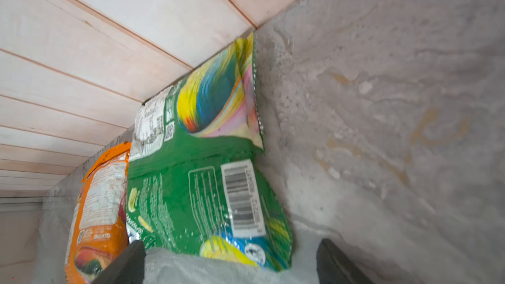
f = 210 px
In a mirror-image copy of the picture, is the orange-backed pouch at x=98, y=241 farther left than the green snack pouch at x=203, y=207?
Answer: no
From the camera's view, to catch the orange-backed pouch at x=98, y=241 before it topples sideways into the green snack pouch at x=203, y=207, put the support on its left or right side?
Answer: right
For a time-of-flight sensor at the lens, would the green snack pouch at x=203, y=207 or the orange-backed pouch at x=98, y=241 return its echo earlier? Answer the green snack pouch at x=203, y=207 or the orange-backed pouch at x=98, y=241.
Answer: the green snack pouch
